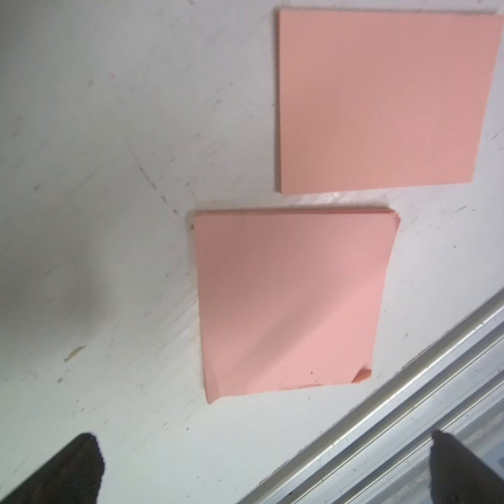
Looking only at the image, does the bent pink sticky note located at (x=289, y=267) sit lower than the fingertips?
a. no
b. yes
a
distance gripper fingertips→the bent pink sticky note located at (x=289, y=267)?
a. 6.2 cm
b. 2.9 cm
a
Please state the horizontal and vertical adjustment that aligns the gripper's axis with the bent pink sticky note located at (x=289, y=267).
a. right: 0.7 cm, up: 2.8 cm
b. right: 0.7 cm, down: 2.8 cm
a
